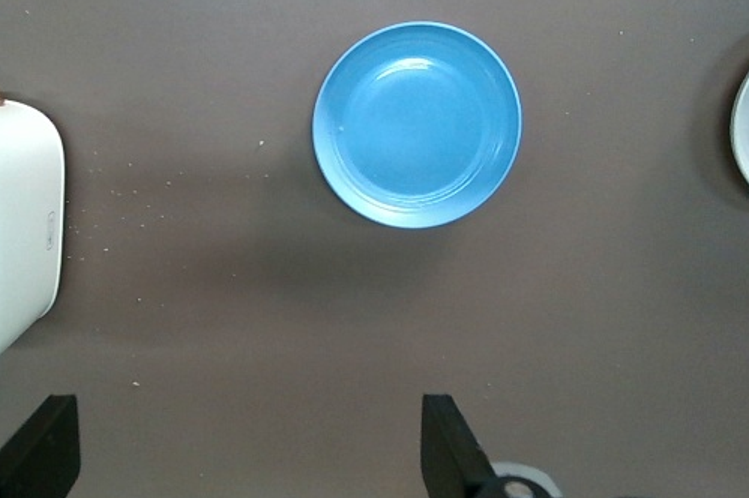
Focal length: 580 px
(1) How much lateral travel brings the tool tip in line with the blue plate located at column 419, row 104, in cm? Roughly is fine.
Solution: right 14 centimeters
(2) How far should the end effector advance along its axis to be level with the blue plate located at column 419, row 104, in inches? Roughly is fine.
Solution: 16 inches
